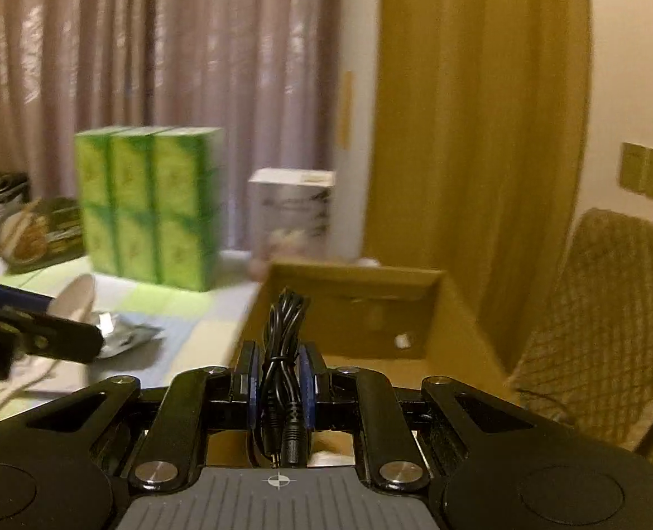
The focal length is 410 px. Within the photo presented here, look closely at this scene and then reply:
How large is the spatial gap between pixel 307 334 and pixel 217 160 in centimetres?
31.2

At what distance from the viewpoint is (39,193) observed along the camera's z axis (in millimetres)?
1511

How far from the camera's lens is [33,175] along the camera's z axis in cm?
148.2

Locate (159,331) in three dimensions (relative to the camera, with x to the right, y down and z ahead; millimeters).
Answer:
(-218, 90, 516)

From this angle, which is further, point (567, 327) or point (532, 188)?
point (532, 188)

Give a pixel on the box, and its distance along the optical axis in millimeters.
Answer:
[390, 312], 503 millimeters

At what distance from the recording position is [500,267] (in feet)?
2.919

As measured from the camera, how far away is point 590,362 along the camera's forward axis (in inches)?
25.67

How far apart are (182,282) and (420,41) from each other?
62.2 cm

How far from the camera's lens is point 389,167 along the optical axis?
31.25 inches

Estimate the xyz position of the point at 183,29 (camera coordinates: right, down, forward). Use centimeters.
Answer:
(-53.8, -92.2, 137.8)

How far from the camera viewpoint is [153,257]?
0.655 meters

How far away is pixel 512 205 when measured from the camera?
2.743 ft

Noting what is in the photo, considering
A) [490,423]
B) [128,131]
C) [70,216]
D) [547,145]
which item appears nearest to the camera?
[490,423]

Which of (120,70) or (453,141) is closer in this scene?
(453,141)

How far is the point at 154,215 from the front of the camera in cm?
62.5

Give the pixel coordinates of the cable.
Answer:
[281,355]

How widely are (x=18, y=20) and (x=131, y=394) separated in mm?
2085

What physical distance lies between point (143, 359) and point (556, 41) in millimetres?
966
